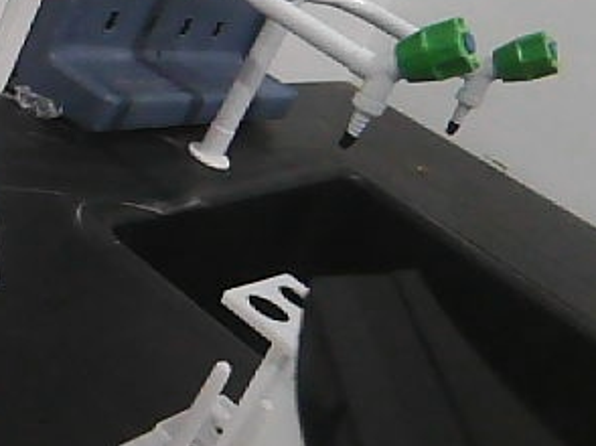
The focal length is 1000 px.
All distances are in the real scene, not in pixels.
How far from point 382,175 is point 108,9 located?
43.1 cm

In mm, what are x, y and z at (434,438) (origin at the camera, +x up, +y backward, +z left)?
(-18, -91, -11)

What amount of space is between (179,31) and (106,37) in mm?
126

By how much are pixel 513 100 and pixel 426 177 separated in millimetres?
280

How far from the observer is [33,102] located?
0.849m

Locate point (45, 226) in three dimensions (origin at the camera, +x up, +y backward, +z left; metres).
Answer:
(-0.004, -0.696, 0.176)

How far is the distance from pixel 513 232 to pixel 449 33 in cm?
57.0

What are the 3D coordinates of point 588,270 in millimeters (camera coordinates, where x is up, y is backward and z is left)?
(-52, -1286, -339)

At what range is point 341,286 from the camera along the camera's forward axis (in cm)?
11.0

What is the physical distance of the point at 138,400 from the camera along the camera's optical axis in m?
0.575

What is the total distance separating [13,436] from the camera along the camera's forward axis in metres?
0.494

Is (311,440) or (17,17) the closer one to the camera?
(311,440)

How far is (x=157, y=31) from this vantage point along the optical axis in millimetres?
1003

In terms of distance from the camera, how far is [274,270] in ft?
3.502

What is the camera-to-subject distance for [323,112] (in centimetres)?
133.8

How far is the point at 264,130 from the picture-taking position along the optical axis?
3.764ft

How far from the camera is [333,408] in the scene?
100mm

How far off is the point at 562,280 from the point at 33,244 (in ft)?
2.294

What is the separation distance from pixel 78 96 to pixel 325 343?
77.0 cm

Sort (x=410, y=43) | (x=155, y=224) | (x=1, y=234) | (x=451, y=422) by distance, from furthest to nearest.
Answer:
(x=155, y=224)
(x=410, y=43)
(x=1, y=234)
(x=451, y=422)

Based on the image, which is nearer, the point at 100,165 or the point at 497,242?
the point at 100,165

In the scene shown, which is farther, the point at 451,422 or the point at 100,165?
the point at 100,165

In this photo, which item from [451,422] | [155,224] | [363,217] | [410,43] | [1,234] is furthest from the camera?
[363,217]
